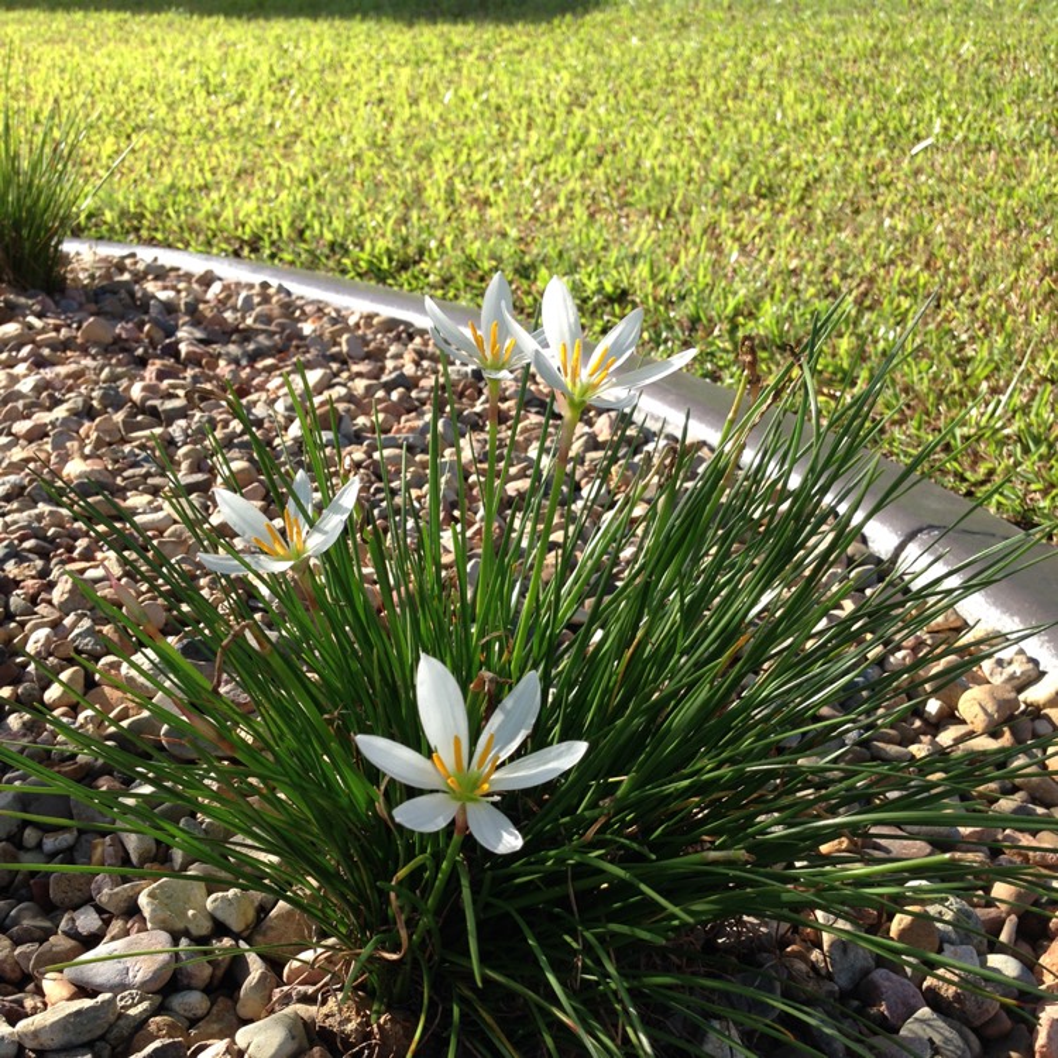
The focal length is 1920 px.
1. How wide is the flower petal at (442, 710), for grasping purposes, in centimeters? Tell me briefly.
The flower petal at (442, 710) measures 1.3 centimetres across.
2. Width of the white flower at (463, 765) please. (Unit: centimeters) Answer in a sentence.
The physical width of the white flower at (463, 765) comes out to 5.9 centimetres.
3. The length of the flower petal at (442, 710) is what, in centimeters? Answer in a sentence.
The object referred to as the flower petal at (442, 710) is roughly 3.3 centimetres long.
4. Does a 4 centimetres opening suffice to grasp the pebble at (129, 967) across its width?
Yes.
5. In the actual world, the white flower at (463, 765) is how far from the green stem at (545, 538), in centimeters? Answer in a sentence.
The green stem at (545, 538) lies at a distance from the white flower at (463, 765) of about 13.3 centimetres.
6. Depth of the flower petal at (442, 710) from the viewer, in centimeters? Answer in a sentence.
The distance between the lens and the flower petal at (442, 710) is 52.3 centimetres.
7. The pebble at (129, 967) length, in centimeters? Answer in a sentence.
Measured end to end, the pebble at (129, 967) is approximately 3.9 centimetres.
